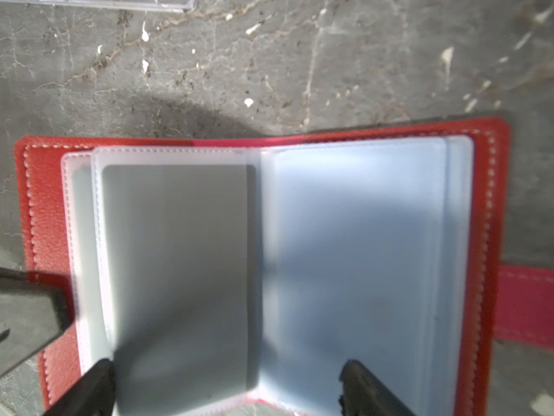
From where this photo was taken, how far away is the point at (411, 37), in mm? 99 millimeters
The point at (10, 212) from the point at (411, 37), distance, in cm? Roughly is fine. 23 centimeters
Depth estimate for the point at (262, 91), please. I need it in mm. 111 millimeters
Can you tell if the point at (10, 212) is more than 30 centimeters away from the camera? no
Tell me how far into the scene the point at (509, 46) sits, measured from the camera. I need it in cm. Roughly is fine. 9 centimeters
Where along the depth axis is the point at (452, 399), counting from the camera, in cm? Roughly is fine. 10 centimeters
